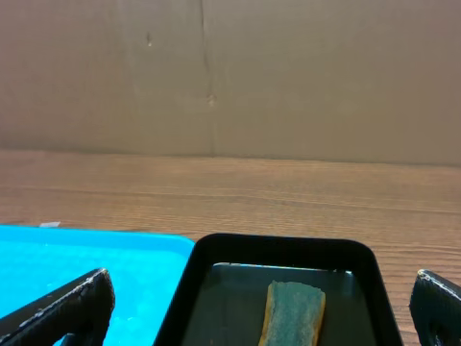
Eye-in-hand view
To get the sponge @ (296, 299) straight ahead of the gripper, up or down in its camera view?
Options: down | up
down

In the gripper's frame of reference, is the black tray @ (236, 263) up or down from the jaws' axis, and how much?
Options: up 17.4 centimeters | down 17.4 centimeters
down 17.4 centimeters

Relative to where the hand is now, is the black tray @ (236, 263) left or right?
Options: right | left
left

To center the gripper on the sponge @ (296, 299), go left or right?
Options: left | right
right

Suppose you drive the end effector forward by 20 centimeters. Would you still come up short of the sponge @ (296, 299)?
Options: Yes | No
No

